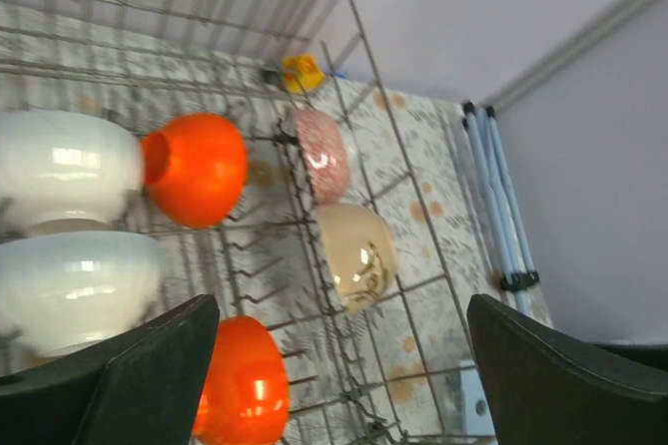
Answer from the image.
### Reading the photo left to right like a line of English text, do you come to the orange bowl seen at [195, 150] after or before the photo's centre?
before

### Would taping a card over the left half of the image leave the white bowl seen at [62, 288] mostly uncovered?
no

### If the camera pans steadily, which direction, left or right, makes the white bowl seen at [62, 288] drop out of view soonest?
right

